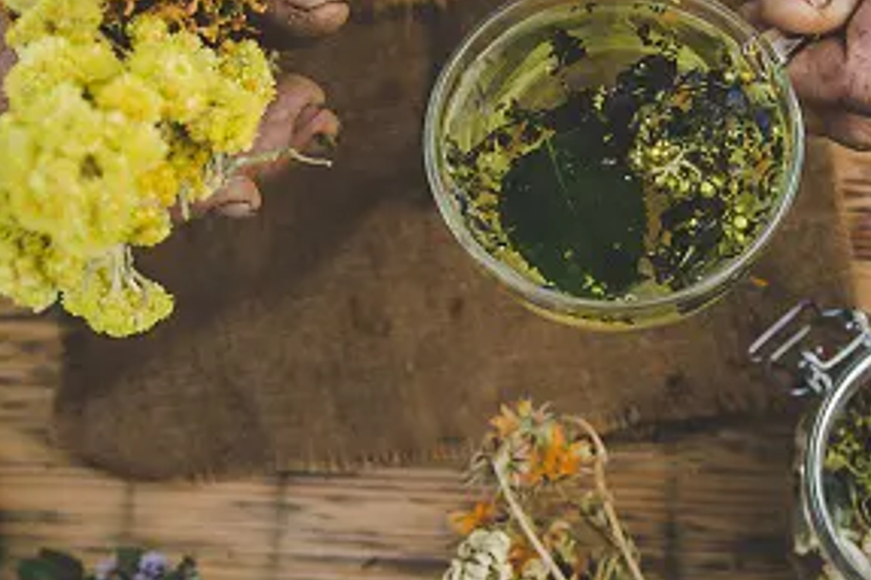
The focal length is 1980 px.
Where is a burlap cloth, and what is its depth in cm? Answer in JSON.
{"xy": [393, 305], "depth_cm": 64.4}
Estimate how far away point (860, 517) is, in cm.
59.3
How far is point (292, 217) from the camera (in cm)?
64.7
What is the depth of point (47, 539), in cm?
64.2
